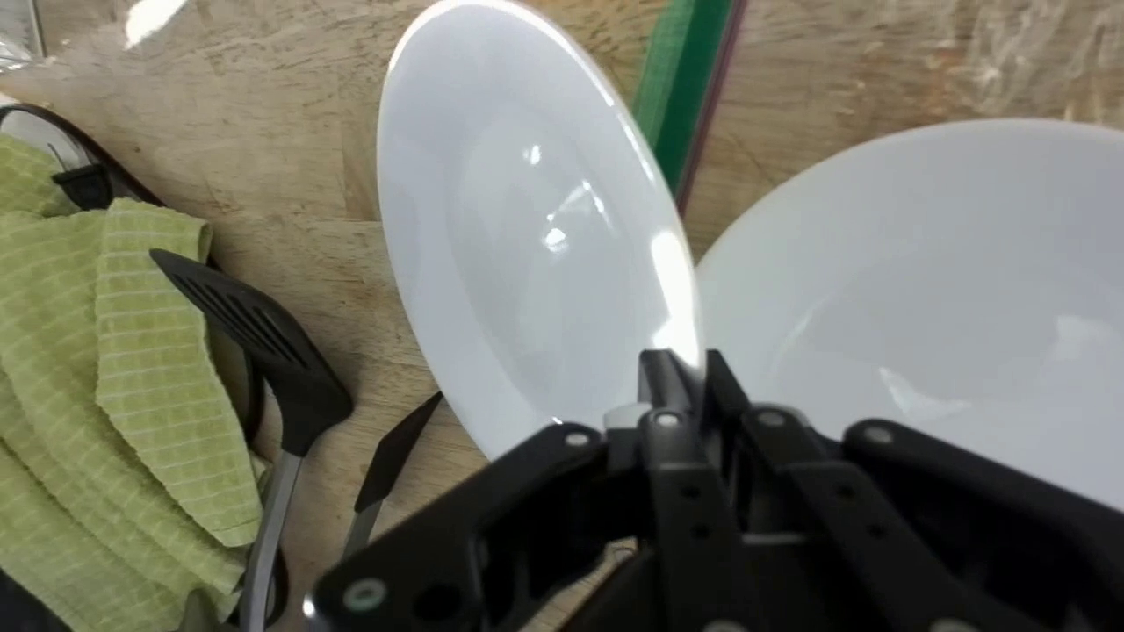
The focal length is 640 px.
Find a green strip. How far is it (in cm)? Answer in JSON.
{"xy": [690, 96], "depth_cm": 20.2}
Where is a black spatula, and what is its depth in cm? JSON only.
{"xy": [281, 351], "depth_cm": 29.5}
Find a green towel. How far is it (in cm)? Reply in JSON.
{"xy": [131, 377], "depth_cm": 32.0}
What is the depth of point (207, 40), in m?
0.30
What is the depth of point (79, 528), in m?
0.36
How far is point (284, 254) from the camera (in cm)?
31.5
